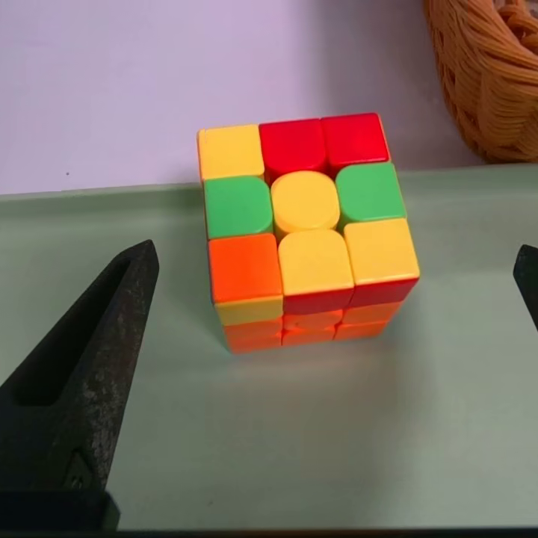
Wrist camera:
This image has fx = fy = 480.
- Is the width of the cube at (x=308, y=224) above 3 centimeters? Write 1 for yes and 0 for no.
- 0
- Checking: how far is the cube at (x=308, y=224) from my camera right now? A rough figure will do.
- Somewhere near 5 inches.
